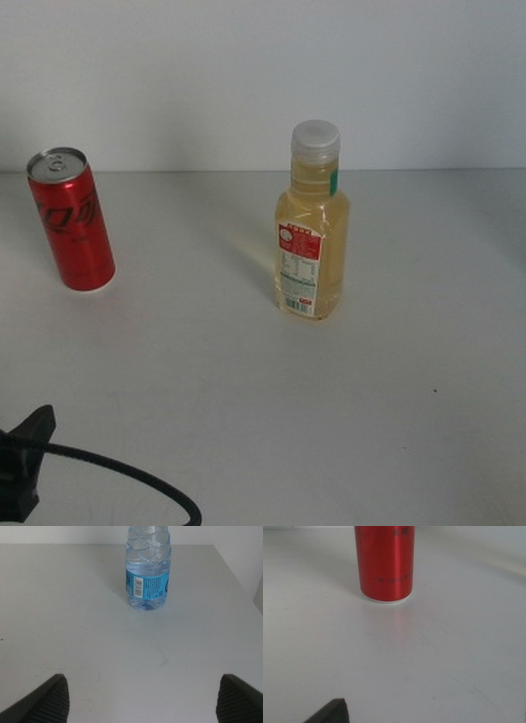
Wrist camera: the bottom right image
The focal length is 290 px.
1. How far is the can at pixel (x=385, y=561) from where the picture was taken?
A. 0.289 meters B. 0.424 meters
A
2. What's the planar correction from the current tool axis to the can at pixel (x=385, y=561)?
A. 0.047 meters right; 0.043 meters up B. 0.047 meters left; 0.043 meters up C. 0.047 meters right; 0.043 meters down D. 0.047 meters left; 0.043 meters down
B
